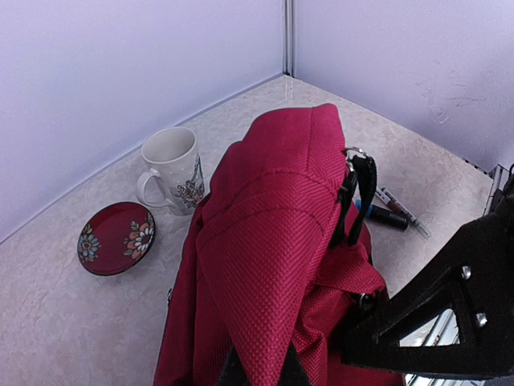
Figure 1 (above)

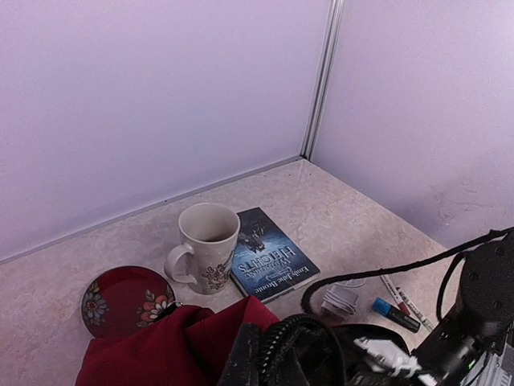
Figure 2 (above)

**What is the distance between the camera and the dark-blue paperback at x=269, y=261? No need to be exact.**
52 cm

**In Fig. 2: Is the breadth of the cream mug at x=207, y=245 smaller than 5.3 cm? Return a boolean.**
false

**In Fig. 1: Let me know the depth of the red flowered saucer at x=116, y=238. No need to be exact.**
47 cm

